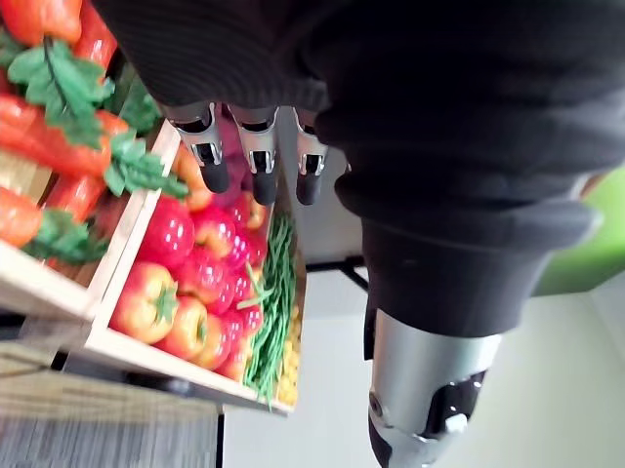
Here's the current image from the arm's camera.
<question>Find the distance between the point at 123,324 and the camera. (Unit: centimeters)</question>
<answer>Estimated at 20.3 centimeters.</answer>
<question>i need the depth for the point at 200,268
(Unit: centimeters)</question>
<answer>Around 30.2 centimeters.</answer>
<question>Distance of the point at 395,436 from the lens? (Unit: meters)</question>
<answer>Roughly 0.095 meters.</answer>
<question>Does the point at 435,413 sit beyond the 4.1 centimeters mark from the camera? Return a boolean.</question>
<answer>true</answer>
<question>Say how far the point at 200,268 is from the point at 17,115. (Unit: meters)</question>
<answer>Looks like 0.187 meters.</answer>
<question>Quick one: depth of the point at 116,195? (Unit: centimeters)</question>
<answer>The depth is 19.4 centimeters.</answer>
